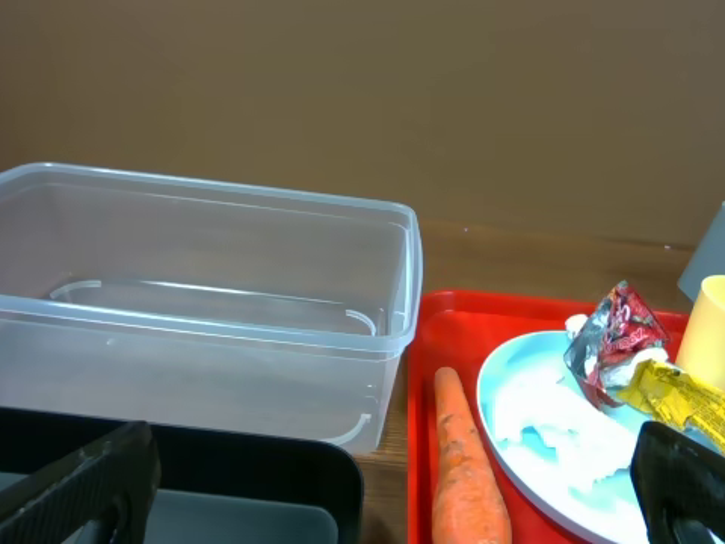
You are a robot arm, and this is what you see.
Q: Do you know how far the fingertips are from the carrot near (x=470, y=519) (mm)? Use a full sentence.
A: The straight-line distance between the gripper tips and the carrot near (x=470, y=519) is 158 mm.
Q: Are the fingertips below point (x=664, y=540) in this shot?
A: No.
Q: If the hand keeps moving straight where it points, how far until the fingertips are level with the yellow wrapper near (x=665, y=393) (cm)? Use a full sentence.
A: The along-axis distance from the fingertips to the yellow wrapper near (x=665, y=393) works out to 18.5 cm.
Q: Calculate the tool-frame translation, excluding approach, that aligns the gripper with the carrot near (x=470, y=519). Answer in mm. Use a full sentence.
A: The alignment correction needed for the carrot near (x=470, y=519) in the gripper's frame is 34 mm to the right and 130 mm down.
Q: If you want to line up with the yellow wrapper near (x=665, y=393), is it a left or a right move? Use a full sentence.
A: Relative to my fingers, the yellow wrapper near (x=665, y=393) is on my right.
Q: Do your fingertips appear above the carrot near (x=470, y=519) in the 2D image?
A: Yes.
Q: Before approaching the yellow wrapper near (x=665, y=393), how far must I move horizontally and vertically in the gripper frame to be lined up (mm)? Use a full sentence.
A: To center the yellow wrapper near (x=665, y=393) on the tool axis, the gripper moves 176 mm to the right and 141 mm down.
